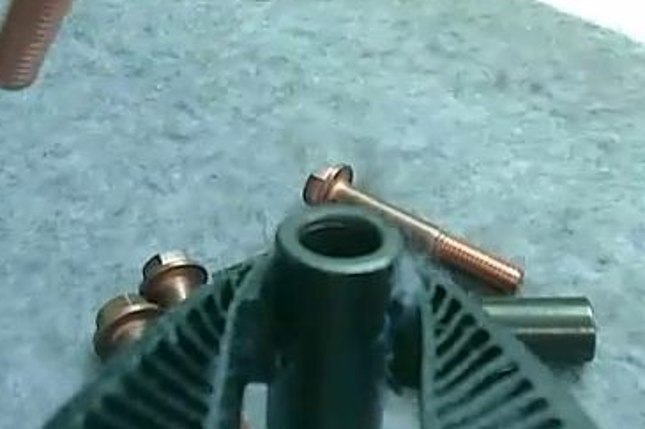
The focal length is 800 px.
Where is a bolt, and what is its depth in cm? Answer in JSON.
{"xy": [329, 186], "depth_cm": 25.9}
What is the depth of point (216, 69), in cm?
32.7
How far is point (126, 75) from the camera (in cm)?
32.6
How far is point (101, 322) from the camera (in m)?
0.225
